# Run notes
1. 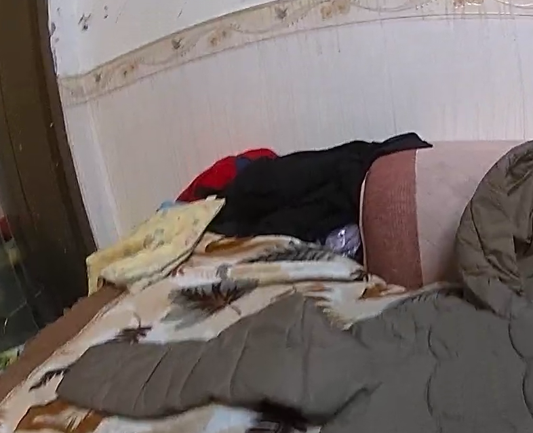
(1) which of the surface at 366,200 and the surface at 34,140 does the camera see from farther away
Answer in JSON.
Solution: {"answer": "surface at 34,140"}
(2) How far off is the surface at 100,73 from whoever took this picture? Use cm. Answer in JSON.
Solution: {"answer_cm": 117.3}
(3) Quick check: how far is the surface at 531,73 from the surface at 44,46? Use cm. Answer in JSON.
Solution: {"answer_cm": 129.0}
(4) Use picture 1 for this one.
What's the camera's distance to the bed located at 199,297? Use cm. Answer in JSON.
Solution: {"answer_cm": 69.4}
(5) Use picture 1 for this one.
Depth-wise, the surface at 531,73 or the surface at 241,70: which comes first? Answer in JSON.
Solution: {"answer": "surface at 531,73"}
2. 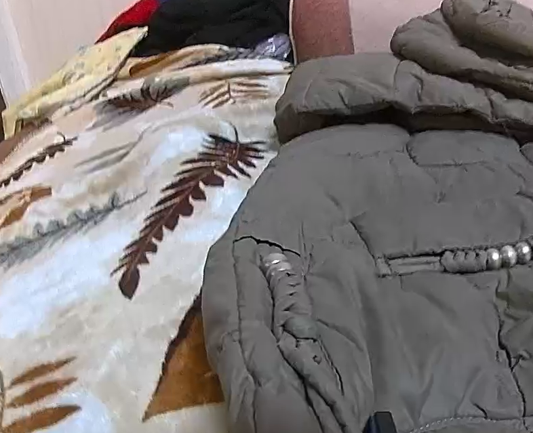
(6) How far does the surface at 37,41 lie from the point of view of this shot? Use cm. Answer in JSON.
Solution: {"answer_cm": 102.7}
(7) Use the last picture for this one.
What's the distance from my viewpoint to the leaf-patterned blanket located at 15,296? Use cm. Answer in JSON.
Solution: {"answer_cm": 26.4}
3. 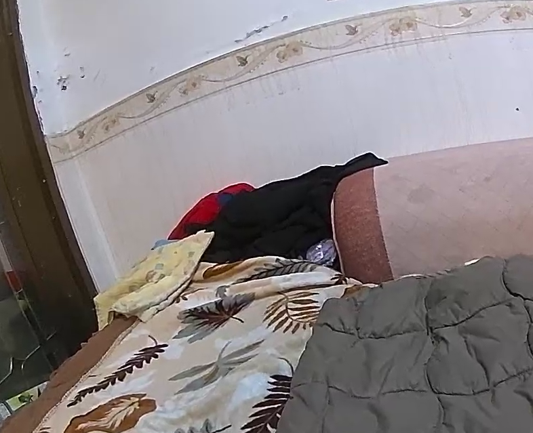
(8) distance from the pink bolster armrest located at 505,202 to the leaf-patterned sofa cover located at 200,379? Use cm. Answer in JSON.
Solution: {"answer_cm": 64.5}
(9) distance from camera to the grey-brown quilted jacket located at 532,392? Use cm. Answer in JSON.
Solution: {"answer_cm": 23.8}
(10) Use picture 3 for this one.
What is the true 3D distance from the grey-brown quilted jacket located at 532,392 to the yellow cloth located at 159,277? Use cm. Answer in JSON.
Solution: {"answer_cm": 87.6}
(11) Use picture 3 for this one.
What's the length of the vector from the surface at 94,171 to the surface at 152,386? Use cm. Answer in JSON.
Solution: {"answer_cm": 92.0}
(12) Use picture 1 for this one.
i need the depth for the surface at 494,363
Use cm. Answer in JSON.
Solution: {"answer_cm": 36.7}
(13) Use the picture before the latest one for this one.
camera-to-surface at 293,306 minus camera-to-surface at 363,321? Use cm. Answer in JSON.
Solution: {"answer_cm": -3.1}
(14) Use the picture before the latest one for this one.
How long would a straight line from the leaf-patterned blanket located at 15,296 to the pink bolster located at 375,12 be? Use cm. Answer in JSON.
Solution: {"answer_cm": 65.9}
